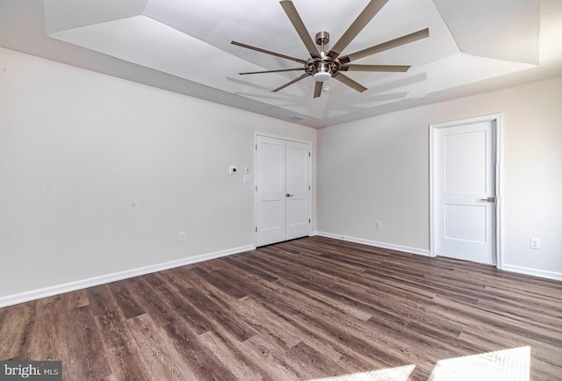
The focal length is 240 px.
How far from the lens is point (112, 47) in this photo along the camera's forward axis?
2.43 meters

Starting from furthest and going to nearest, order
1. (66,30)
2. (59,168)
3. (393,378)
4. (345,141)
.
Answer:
(345,141)
(59,168)
(66,30)
(393,378)

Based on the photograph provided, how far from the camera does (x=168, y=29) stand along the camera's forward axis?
2475mm

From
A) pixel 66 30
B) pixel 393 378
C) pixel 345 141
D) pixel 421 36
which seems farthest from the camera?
pixel 345 141

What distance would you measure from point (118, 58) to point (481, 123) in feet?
15.6

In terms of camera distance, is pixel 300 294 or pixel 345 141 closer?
pixel 300 294

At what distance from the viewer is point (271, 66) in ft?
10.5

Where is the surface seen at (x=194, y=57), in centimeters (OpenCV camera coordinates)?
(-102, -157, 282)

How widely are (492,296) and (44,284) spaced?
4697 mm

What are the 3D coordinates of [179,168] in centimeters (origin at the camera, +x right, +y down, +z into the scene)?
(-148, -31, 349)

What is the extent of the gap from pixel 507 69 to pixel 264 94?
120 inches

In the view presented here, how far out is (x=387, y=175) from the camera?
436 cm

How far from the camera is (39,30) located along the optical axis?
2115mm

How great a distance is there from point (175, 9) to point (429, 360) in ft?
11.4

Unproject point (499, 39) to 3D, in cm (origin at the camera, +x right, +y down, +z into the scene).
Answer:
(225, -155, 246)

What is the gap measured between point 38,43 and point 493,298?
5161 millimetres

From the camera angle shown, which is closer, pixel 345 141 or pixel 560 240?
pixel 560 240

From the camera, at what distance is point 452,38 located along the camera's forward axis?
2.64 metres

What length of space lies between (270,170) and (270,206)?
701mm

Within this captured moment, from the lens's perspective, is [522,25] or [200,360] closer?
[200,360]

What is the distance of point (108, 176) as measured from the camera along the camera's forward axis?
2.91 m

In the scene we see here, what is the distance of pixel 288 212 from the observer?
16.3 ft

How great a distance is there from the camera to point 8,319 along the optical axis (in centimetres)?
209
